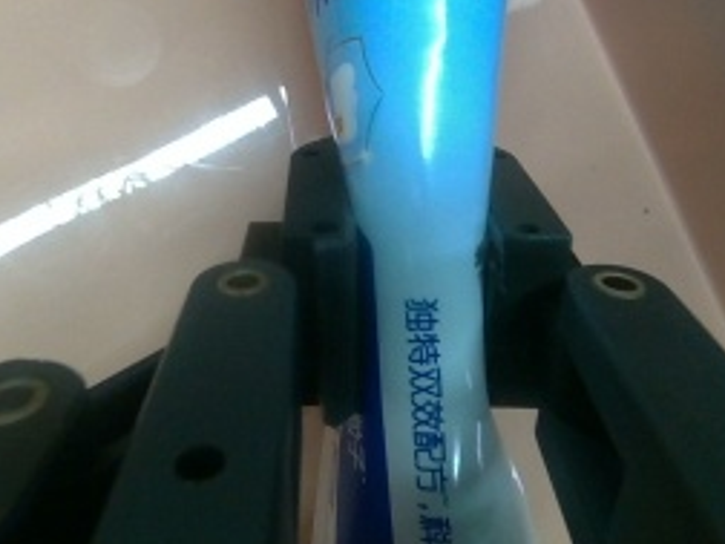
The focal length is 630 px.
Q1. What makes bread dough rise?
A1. Yeast

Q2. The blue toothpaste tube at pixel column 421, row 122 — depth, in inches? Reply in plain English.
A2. The distance from the camera to the blue toothpaste tube at pixel column 421, row 122 is 3.4 in.

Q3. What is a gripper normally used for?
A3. It is used to grasp and hold objects.

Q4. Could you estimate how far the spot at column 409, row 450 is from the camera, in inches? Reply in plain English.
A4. Along the camera's viewing axis, the spot at column 409, row 450 is 3.4 in out.

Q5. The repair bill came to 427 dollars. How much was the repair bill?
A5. 427 dollars

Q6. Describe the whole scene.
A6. A glossy blue and white tube with blue Chinese characters is held between the jaws of a dark gripper. Behind it is a smooth, pale beige surface with a bright streak of reflected light on the left.

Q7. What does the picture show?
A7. A dark robotic gripper is holding a shiny blue and white tube with Chinese writing on it.

